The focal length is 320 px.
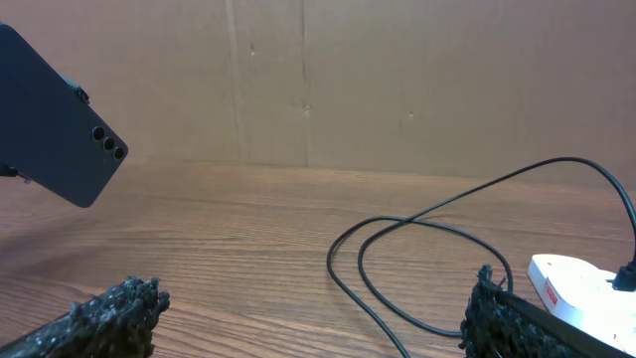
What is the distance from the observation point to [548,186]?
0.551 meters

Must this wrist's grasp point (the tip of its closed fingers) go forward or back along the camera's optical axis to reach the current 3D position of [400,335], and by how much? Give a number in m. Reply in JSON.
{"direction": "forward", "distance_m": 0.201}

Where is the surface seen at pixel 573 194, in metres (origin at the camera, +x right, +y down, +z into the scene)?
(0.424, 0.028, 0.523)

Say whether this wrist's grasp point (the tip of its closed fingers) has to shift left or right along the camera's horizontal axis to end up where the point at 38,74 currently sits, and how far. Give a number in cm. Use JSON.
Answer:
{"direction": "left", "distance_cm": 20.9}

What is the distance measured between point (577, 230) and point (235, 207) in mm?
494

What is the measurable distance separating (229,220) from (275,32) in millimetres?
340

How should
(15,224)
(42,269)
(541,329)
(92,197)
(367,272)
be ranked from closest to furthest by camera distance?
1. (541,329)
2. (92,197)
3. (367,272)
4. (42,269)
5. (15,224)

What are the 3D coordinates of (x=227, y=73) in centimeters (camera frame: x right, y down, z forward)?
(-17.0, -20.2, 62.3)

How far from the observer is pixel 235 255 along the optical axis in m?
0.410

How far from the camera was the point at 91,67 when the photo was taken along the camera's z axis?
68.5 centimetres

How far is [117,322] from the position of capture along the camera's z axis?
76 mm

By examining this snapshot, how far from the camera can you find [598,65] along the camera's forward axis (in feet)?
1.578

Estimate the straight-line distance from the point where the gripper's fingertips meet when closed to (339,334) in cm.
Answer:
23.3

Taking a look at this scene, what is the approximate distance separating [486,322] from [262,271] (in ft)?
1.057

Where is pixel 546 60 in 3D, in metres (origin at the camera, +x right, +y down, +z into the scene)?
(0.358, -0.182, 0.494)

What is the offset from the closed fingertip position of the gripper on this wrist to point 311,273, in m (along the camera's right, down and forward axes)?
(-0.004, 0.077, 0.280)

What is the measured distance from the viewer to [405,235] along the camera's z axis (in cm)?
43.8

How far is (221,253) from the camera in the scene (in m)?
0.415

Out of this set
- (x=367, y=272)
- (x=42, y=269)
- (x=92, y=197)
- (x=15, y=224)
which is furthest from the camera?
(x=15, y=224)

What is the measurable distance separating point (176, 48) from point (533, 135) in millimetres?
672

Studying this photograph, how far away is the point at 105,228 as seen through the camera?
0.477 m

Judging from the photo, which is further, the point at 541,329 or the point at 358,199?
the point at 358,199

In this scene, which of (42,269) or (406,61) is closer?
(42,269)

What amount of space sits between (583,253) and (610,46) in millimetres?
313

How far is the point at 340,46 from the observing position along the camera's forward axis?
1.832ft

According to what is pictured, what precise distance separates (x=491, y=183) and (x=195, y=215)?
1.643ft
